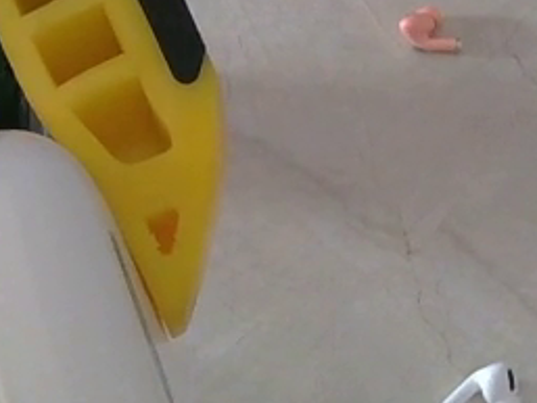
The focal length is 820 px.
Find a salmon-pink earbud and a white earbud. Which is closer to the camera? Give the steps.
Salmon-pink earbud: at (418, 24), depth ≈ 41.8 cm
White earbud: at (498, 383), depth ≈ 32.2 cm
Compare the depths: 32.2 < 41.8
Closer: white earbud
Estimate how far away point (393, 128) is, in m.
0.404
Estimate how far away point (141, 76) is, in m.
0.112
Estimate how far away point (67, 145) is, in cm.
10.9
